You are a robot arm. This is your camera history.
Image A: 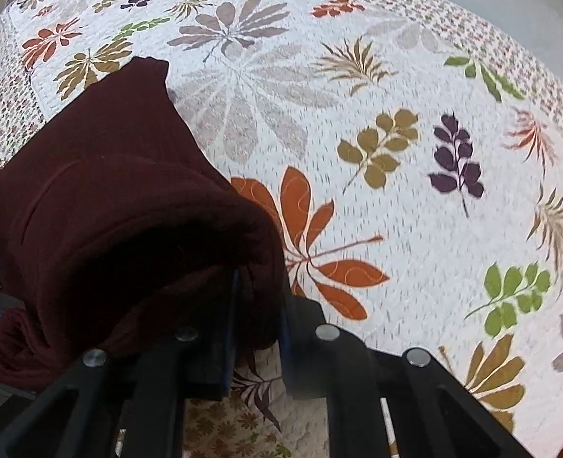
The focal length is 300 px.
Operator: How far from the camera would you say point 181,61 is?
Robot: 29.7 cm
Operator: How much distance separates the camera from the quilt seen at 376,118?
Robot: 25.0 cm
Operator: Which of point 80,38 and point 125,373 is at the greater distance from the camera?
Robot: Point 80,38
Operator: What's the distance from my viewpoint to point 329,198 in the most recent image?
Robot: 22.9 cm
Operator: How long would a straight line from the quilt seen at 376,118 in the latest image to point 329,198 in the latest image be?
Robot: 9.4 cm
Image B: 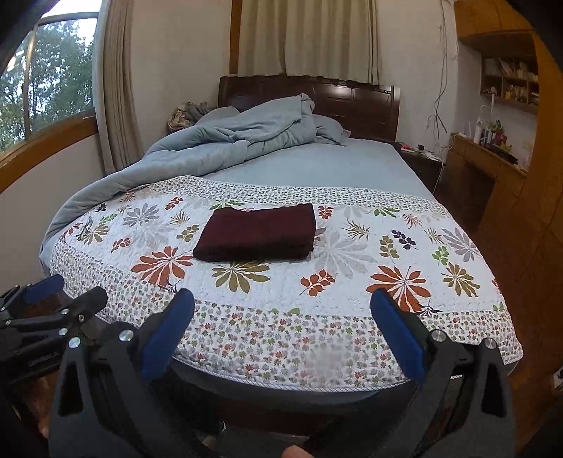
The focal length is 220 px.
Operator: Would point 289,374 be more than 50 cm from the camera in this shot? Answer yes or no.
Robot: No
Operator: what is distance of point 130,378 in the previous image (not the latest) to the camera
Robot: 6.4 cm
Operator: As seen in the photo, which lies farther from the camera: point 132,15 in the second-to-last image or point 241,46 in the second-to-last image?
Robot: Point 132,15 in the second-to-last image
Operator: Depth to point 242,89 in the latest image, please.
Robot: 190.4 cm
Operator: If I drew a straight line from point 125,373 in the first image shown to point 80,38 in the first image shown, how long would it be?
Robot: 54.7 cm
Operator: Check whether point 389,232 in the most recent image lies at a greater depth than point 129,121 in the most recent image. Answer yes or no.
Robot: No
